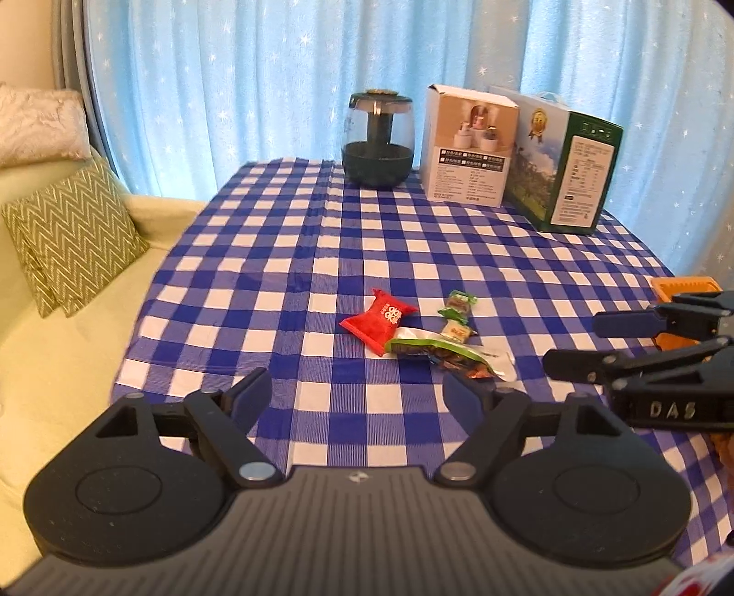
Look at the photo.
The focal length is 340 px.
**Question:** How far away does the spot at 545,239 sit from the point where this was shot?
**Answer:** The depth is 47 centimeters.

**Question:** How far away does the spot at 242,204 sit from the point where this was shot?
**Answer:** The depth is 51 centimeters.

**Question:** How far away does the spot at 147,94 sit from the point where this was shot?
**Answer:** The depth is 83 centimeters.

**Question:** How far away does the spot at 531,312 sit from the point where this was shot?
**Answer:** The depth is 35 centimeters.

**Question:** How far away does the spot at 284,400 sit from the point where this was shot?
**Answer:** The depth is 26 centimeters.

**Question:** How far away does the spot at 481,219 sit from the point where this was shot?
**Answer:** The depth is 50 centimeters.

